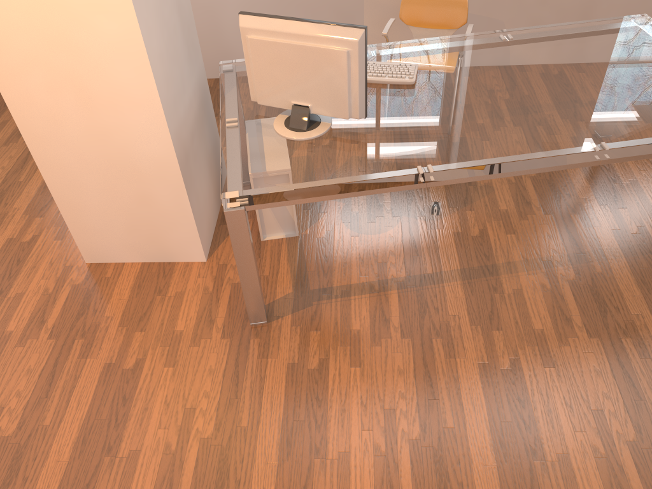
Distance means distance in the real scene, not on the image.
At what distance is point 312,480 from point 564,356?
1.16 m

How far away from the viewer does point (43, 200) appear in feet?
10.8

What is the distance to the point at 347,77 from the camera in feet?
7.02

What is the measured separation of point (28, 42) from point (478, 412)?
220 cm

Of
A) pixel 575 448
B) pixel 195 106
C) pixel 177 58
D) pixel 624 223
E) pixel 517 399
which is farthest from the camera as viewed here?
pixel 624 223

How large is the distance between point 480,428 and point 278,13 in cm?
303

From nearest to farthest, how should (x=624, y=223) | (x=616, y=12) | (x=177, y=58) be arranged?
1. (x=177, y=58)
2. (x=624, y=223)
3. (x=616, y=12)

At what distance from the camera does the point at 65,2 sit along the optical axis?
1.97 meters

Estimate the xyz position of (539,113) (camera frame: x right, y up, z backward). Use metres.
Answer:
(0.88, 0.54, -2.34)

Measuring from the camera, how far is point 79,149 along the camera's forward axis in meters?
2.41

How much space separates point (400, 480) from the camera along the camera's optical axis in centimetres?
203

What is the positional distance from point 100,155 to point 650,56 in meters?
2.54

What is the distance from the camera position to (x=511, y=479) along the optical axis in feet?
6.60

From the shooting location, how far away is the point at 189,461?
212 centimetres

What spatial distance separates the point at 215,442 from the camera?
2.17 meters

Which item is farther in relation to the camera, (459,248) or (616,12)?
(616,12)

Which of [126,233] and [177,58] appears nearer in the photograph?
[177,58]

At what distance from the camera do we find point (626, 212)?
9.75 ft

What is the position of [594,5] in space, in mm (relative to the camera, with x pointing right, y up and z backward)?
(1801, 1605, -3789)

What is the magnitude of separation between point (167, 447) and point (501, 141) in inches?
69.0

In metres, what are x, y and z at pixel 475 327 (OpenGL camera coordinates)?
(0.66, -0.37, -2.49)

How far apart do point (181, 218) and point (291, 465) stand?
1235 millimetres

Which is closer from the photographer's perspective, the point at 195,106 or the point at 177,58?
the point at 177,58
